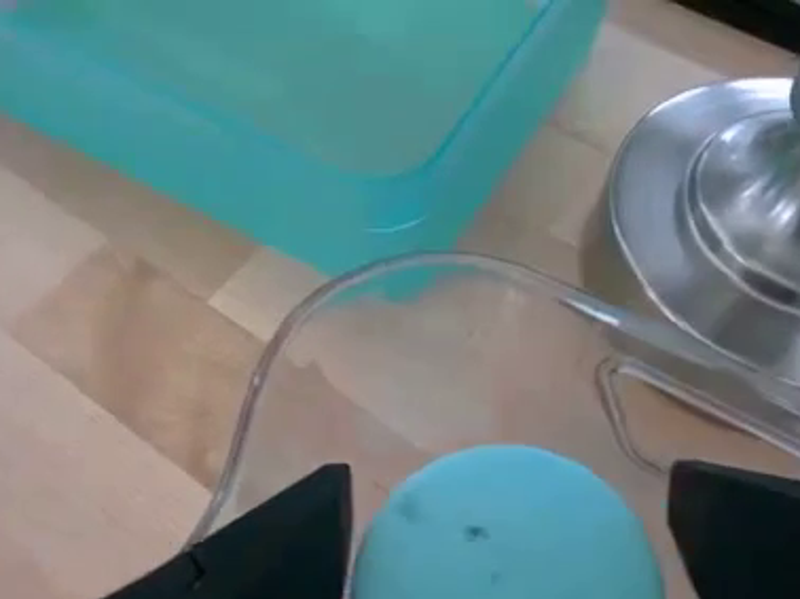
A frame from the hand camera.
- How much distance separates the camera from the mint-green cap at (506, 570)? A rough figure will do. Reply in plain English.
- From where the picture was taken, the mint-green cap at (506, 570) is about 4 inches away.
